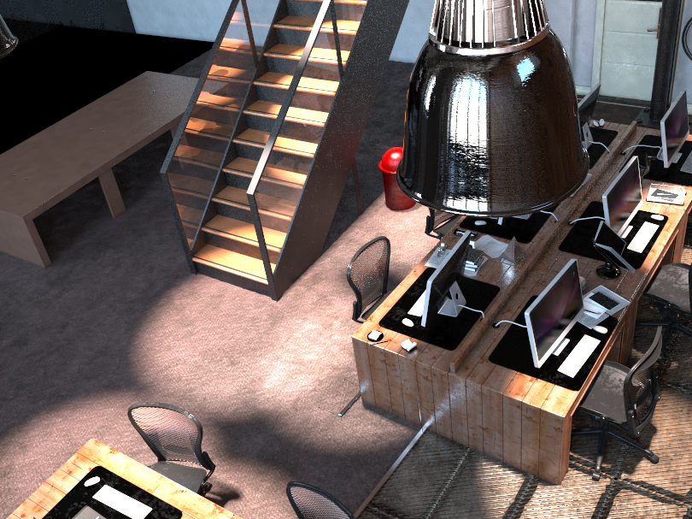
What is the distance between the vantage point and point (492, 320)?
19.5 ft

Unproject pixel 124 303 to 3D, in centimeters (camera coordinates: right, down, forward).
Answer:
(-235, 47, 797)

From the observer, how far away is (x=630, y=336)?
627cm

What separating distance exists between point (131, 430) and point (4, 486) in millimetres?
1093

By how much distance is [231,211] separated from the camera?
8.17m

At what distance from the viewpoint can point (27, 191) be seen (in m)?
8.73

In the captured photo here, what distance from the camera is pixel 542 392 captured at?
5312 mm

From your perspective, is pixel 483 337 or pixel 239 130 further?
pixel 239 130

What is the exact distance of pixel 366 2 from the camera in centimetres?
782

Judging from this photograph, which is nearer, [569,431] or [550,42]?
[550,42]

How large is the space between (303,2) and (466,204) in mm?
7250

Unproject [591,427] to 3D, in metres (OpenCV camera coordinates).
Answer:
(1.86, 1.27, 5.81)

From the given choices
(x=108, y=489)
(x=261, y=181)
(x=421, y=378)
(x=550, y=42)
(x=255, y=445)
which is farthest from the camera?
(x=261, y=181)

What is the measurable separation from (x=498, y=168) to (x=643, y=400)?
4262 millimetres

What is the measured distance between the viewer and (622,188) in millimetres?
6400

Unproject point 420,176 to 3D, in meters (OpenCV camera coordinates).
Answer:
(0.17, -0.19, 1.71)

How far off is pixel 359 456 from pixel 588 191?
3.31 m

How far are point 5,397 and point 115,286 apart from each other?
1704 mm

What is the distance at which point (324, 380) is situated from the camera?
6.71 metres

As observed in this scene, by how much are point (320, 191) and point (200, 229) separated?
139cm

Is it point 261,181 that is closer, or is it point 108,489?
point 108,489

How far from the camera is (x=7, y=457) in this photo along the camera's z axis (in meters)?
6.42

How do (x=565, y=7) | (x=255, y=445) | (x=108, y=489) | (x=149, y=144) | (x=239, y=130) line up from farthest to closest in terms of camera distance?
(x=149, y=144)
(x=565, y=7)
(x=239, y=130)
(x=255, y=445)
(x=108, y=489)
